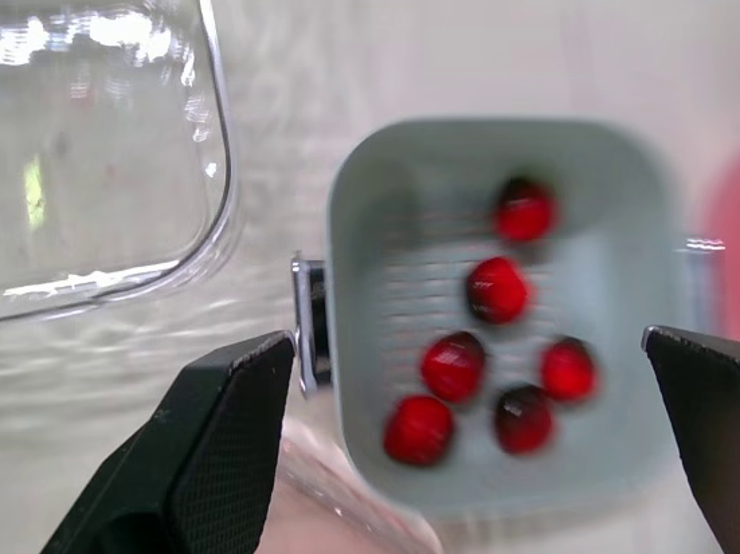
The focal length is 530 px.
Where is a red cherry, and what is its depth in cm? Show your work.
Pixel: (419, 429)
Endpoints: (406, 464), (431, 397)
Size in pixels = √((431 − 406)² + (464 − 397)²) = 72 px
Real size ≈ 3.0 cm
Distance = focal length × real size ÷ size in pixels = 530 × 3.0 ÷ 72 = 22.1 cm
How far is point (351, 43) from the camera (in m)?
0.233
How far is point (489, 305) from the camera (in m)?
0.227
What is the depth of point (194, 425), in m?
0.064
